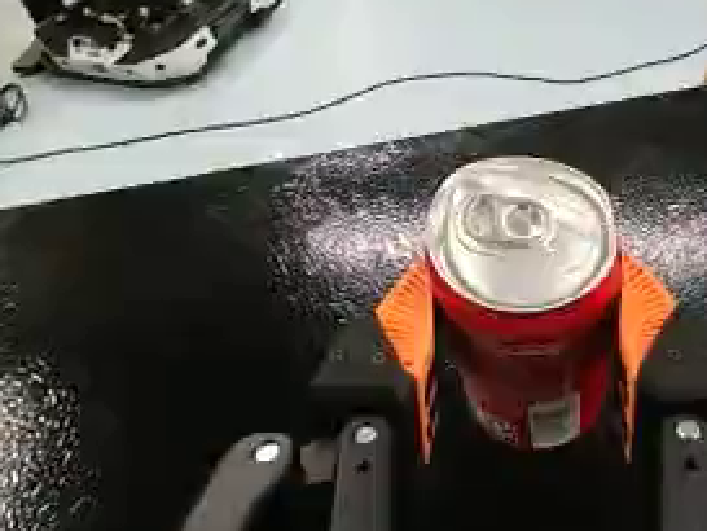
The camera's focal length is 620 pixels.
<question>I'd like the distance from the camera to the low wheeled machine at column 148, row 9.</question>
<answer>Approximately 198.6 cm.</answer>
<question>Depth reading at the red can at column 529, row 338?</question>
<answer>Approximately 16.7 cm.</answer>
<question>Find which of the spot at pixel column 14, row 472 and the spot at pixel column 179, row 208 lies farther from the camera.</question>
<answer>The spot at pixel column 179, row 208.</answer>
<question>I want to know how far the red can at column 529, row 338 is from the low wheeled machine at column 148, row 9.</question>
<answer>Approximately 208.6 cm.</answer>
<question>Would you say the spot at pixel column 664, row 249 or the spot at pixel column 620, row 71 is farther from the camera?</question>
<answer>The spot at pixel column 620, row 71.</answer>
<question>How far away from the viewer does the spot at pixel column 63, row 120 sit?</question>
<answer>Approximately 196.6 cm.</answer>
